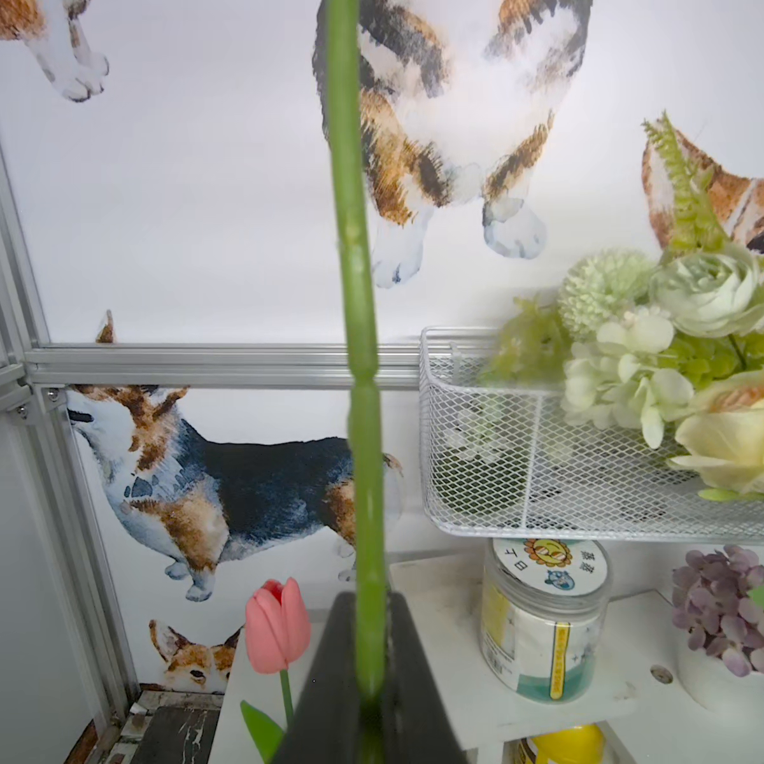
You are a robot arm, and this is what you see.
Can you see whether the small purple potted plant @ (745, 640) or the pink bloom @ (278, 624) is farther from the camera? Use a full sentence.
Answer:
From the camera's viewpoint, the farther of the small purple potted plant @ (745, 640) and the pink bloom @ (278, 624) is the small purple potted plant.
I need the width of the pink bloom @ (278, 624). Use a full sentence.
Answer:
The true width of the pink bloom @ (278, 624) is 3.5cm.
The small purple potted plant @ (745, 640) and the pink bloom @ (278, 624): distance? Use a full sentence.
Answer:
The actual distance between the small purple potted plant @ (745, 640) and the pink bloom @ (278, 624) is close to 34.3cm.
